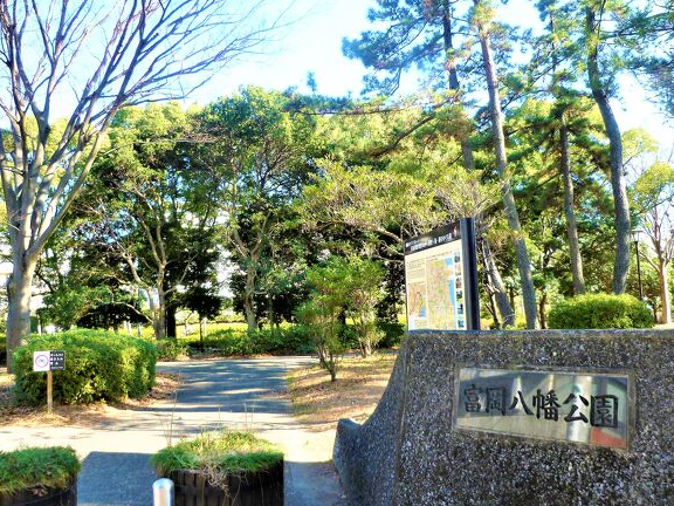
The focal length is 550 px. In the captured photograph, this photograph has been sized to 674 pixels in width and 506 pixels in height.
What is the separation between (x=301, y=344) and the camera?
23586 millimetres

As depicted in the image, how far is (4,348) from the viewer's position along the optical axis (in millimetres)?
23855

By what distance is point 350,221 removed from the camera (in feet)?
42.3

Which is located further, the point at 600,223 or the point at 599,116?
the point at 600,223

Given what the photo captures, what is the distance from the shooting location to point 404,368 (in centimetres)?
368

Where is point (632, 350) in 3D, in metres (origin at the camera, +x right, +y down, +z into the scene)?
(1.38, 0.46, 2.60)

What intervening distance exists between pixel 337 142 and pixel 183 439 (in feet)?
45.5

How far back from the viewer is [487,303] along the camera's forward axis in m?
25.1

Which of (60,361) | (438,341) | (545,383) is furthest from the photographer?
(60,361)

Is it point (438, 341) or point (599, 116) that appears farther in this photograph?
point (599, 116)

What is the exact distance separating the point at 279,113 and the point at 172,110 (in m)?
5.21

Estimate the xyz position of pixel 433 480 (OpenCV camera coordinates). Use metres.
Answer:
(0.54, 1.28, 3.12)

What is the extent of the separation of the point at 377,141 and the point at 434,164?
9.12 feet

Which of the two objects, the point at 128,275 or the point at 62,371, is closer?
the point at 62,371

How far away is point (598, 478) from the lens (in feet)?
8.36

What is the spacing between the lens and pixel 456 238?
6269 mm

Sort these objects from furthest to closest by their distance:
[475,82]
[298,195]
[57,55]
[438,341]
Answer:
[298,195]
[475,82]
[57,55]
[438,341]

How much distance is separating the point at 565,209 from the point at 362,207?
9.43 m

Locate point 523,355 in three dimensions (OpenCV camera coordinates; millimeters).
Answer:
(1000, 548, 2971)

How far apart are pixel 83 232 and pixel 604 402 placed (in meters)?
24.3

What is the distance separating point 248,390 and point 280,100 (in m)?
13.6

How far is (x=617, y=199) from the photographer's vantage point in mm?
15823

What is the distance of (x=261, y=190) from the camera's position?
79.1 feet
